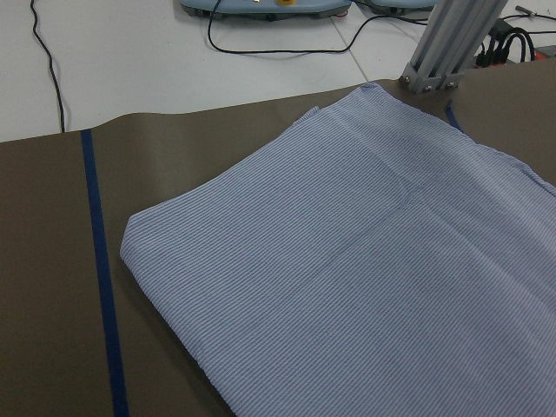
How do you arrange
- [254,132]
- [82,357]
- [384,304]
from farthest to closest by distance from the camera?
1. [254,132]
2. [384,304]
3. [82,357]

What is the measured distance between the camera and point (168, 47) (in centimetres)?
63.7

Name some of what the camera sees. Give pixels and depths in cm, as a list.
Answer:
- shirt (366, 261): 36.5 cm
- aluminium post (443, 43): 42.7 cm

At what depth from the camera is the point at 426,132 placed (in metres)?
0.454

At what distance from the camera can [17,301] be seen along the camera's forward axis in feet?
1.040

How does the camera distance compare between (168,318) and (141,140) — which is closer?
(168,318)

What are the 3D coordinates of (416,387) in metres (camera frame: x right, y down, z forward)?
(0.106, 0.136, 0.311)

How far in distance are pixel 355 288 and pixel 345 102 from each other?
22.4cm

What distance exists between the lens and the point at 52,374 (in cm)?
29.3

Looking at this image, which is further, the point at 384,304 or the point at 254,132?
the point at 254,132

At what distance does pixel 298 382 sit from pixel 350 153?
23.5 cm

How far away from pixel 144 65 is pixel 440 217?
0.477 m

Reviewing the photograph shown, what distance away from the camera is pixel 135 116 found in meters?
0.419

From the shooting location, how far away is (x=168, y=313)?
0.319 m

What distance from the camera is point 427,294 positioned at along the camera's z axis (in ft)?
1.160

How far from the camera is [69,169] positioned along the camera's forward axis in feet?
1.255

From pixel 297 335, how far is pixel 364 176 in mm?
181

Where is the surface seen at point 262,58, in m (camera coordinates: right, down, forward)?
(-0.025, -0.244, 0.648)
